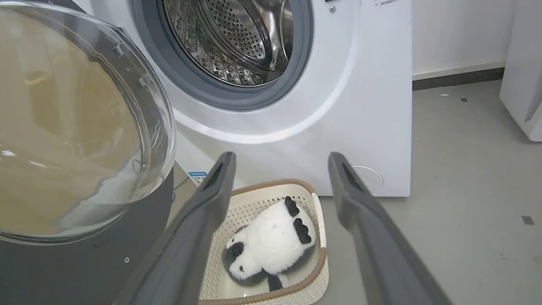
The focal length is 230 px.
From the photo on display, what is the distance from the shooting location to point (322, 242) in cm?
39.7

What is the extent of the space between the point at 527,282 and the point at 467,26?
69.9 centimetres

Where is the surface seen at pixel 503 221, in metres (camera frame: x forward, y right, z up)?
(0.448, 0.477, -0.143)

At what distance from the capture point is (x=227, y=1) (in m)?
0.70

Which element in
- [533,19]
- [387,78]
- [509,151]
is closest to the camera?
[387,78]

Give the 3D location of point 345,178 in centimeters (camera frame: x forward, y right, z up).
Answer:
(9.3, 3.0, -1.0)

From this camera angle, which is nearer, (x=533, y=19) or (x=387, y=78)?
(x=387, y=78)

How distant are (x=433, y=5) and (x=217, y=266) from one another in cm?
94.9

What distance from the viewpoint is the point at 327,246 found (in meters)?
0.55

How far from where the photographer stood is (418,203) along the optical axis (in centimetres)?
54.6

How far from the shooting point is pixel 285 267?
477 mm

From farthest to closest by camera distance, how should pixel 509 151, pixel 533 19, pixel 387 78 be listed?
pixel 509 151 → pixel 533 19 → pixel 387 78

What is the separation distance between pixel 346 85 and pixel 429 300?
37.7 cm

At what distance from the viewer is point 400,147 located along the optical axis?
44.5 centimetres

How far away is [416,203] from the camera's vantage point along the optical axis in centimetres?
54.6

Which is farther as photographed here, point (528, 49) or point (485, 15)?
point (485, 15)

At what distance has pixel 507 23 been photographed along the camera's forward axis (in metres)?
0.62

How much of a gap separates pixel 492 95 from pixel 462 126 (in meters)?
0.18

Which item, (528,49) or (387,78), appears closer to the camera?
(387,78)

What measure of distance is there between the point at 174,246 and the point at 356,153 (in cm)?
46.7

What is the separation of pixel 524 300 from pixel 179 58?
2.604 feet

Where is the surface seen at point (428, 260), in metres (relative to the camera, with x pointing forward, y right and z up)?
(0.453, 0.315, -0.215)

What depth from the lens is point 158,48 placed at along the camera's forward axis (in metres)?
0.47
